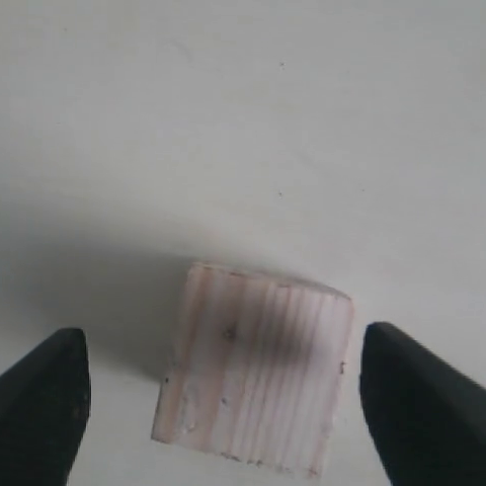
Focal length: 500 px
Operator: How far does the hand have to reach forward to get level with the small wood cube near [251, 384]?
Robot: Depth-wise, along the approach, the small wood cube near [251, 384] lies in front of the fingers by 12 mm.
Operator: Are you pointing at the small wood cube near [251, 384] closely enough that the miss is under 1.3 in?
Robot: yes
